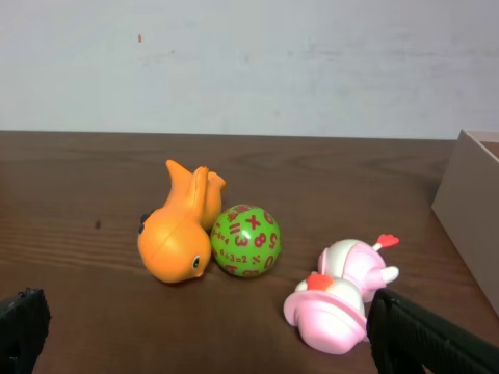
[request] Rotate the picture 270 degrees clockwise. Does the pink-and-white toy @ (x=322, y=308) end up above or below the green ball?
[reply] above
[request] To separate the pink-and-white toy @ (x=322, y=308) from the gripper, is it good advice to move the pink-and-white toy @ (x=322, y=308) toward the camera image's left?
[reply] no
